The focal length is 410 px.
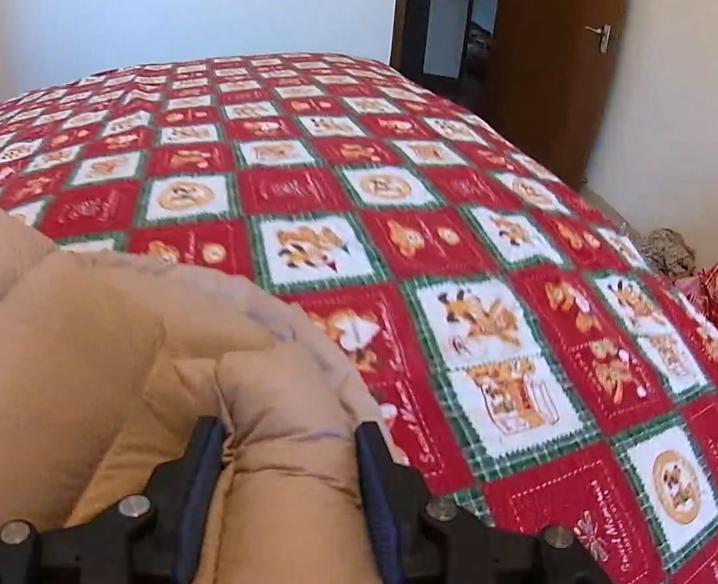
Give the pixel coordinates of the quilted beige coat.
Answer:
(98, 407)

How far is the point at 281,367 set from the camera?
0.360ft

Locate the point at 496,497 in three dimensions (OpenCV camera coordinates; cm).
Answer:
(7.2, 9.8, 17.5)

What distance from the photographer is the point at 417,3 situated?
120.24 inches

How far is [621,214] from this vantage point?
68.82 inches

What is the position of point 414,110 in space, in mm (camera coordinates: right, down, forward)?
(102, -299, 627)

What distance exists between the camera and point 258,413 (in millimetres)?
98

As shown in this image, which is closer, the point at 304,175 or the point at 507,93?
the point at 304,175

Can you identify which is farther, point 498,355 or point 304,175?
point 304,175

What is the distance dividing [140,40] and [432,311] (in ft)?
6.495

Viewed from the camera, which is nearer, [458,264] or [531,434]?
[531,434]

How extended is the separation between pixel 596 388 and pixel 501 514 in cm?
11.9

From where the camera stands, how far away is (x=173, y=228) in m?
0.305

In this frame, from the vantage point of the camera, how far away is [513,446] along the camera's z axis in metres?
0.197

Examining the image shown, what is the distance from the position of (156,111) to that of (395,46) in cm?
183.9

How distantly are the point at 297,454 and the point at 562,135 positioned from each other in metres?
2.382

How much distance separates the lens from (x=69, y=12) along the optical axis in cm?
118.4

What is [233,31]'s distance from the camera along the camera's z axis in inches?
63.54
